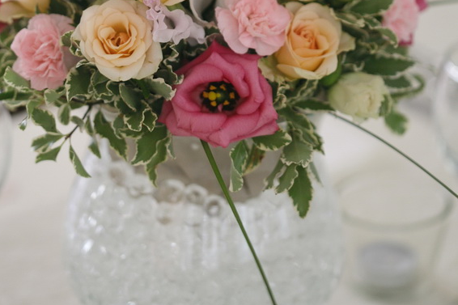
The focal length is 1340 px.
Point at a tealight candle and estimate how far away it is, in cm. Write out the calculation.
Position in the image: (388, 265)
Endpoints: (356, 261), (419, 269)
Size in the image = √((419 − 356)² + (269 − 261)²) = 64 px
Physical size ≈ 4.1 cm
Depth = focal length × physical size / size in the image = 1340 × 4.1 / 64 = 85.8 cm
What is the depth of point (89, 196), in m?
0.777
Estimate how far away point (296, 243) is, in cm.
76.0
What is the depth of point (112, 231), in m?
0.758
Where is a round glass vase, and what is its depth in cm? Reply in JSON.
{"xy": [197, 282], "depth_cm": 74.1}
